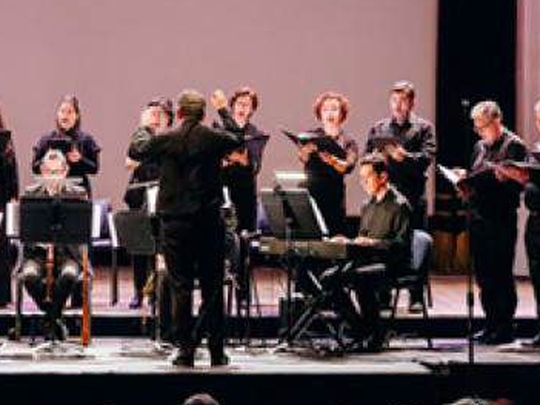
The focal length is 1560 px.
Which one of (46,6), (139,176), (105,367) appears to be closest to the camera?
(105,367)

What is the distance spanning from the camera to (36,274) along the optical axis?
370 inches

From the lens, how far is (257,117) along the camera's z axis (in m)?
13.6

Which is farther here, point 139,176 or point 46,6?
point 46,6

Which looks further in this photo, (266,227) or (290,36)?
(290,36)

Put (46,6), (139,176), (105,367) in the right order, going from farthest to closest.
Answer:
(46,6), (139,176), (105,367)

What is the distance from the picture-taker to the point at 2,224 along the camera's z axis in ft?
33.1

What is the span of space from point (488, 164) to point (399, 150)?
29.9 inches

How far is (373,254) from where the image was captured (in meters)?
9.26

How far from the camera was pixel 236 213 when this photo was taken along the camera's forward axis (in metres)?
10.2

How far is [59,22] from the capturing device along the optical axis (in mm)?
13519

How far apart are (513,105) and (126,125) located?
3.38 metres

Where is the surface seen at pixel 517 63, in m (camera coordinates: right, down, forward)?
(2.07, -1.16, 13.23)

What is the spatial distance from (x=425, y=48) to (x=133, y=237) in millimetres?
5465

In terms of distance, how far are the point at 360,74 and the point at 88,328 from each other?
5.16 meters

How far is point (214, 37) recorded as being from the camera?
1362cm

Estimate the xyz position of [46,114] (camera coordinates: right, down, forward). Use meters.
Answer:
(-1.95, -0.77, 13.56)

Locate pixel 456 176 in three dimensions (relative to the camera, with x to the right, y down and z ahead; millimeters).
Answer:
(1072, -153, 9127)

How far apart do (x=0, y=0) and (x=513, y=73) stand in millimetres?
4489

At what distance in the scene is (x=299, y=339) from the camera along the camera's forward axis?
9613 millimetres

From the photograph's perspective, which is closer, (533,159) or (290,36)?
(533,159)

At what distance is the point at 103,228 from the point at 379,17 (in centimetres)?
429

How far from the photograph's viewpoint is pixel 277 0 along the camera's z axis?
44.7ft
